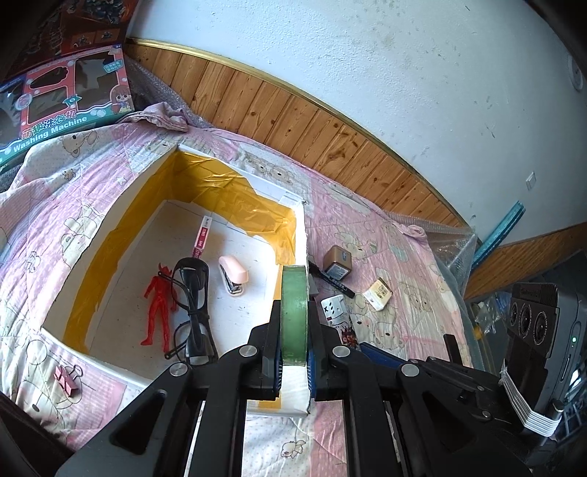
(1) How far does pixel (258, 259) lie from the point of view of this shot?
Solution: Roughly 0.391 meters.
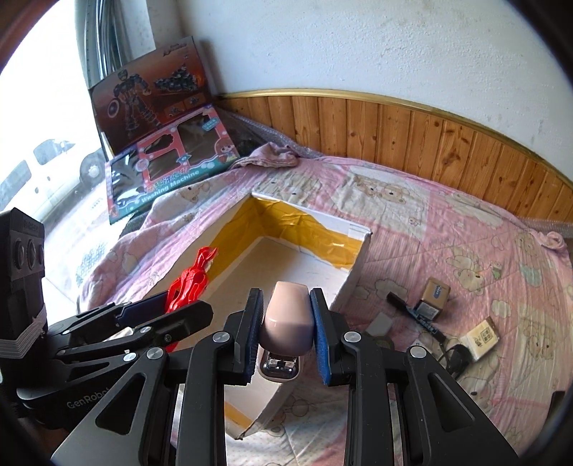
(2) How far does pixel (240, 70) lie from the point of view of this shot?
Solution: Roughly 0.603 meters.
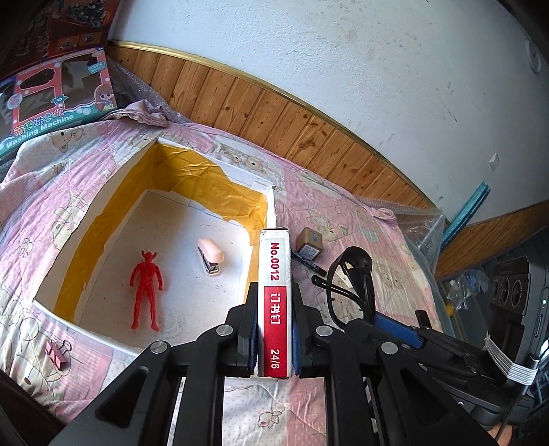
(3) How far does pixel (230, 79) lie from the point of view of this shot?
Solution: Roughly 0.549 meters.
